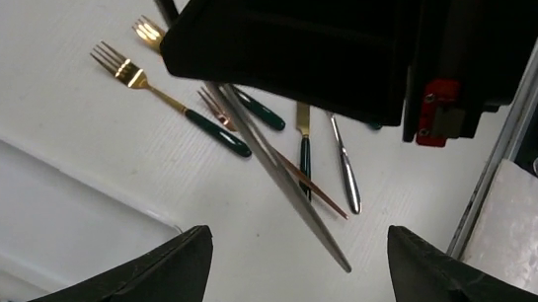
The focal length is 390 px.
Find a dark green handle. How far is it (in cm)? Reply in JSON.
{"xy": [233, 142], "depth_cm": 42.6}
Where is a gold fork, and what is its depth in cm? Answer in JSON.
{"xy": [116, 63], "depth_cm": 40.9}
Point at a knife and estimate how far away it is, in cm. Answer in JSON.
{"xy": [303, 124], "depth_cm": 45.1}
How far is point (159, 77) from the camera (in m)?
0.42
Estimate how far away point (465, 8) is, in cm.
8.2
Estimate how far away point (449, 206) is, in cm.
48.9
